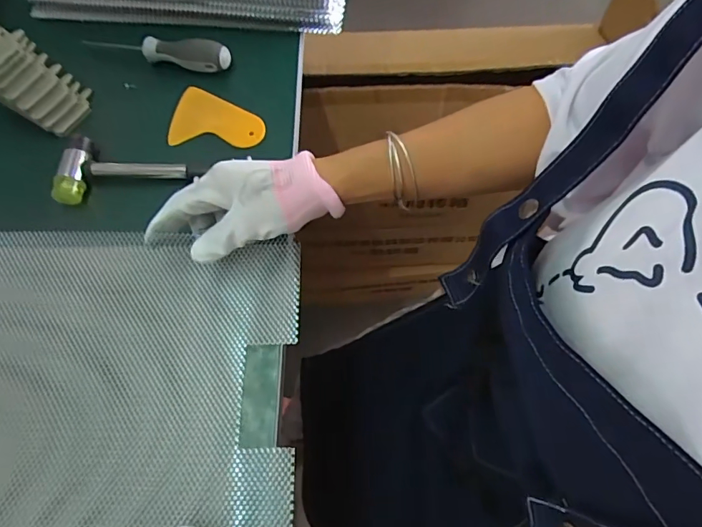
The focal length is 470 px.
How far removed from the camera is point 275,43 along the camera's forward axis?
1.611ft

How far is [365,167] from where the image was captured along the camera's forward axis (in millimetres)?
341

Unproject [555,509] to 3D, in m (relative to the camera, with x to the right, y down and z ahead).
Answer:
(0.102, 0.123, 0.232)

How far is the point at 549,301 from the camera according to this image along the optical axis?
0.853 ft

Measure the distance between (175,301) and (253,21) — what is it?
302mm

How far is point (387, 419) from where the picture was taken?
1.646 feet

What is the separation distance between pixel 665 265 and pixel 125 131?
1.479ft

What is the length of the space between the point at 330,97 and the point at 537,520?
18.22 inches

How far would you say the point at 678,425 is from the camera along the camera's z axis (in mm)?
187

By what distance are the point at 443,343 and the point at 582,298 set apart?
0.976ft

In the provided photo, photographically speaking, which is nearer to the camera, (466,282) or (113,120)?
(466,282)

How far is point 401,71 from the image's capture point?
2.144 ft

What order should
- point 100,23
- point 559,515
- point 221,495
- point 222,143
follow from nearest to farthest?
point 559,515 < point 221,495 < point 222,143 < point 100,23

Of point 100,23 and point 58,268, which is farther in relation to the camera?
point 100,23

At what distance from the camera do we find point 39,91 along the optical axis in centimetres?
42.4

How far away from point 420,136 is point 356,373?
297mm

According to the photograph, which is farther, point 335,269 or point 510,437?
point 335,269

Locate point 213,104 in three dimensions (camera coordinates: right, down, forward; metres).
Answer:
(-0.134, -0.154, 0.453)

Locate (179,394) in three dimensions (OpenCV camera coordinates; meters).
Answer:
(-0.133, 0.101, 0.361)

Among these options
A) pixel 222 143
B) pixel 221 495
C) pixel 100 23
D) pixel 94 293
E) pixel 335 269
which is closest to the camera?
pixel 221 495

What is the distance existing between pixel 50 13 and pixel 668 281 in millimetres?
605

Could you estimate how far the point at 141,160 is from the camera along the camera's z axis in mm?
422

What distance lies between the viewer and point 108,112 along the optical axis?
45.7 centimetres
